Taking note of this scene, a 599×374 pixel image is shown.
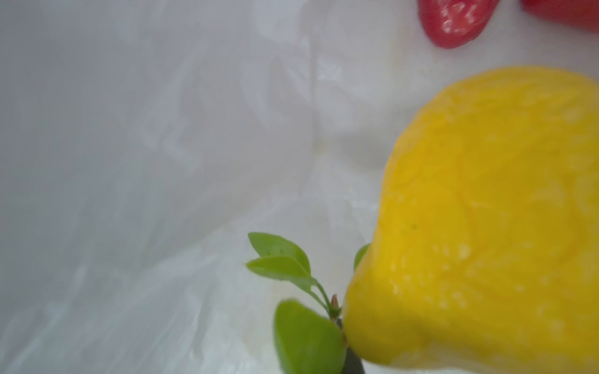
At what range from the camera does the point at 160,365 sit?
228mm

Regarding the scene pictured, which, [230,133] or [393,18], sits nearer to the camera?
[393,18]

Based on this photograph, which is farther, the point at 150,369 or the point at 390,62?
the point at 150,369

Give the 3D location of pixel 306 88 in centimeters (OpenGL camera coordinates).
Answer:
(0.6, 6.8, -19.6)

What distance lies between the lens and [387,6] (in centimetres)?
17.9

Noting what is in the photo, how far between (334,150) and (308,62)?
0.220 ft

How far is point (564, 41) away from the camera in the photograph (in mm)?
138

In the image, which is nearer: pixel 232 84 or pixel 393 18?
pixel 393 18

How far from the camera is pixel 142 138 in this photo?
10.50 inches

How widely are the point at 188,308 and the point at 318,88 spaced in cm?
19.2

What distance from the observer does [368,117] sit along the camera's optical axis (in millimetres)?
177

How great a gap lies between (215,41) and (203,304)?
0.688 feet

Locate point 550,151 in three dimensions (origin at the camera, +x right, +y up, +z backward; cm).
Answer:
(4.9, 0.7, -5.0)

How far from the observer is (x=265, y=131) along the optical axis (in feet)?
0.68

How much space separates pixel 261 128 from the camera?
0.21 m

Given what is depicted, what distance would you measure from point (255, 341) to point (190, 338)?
61 millimetres

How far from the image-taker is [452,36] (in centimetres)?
13.4
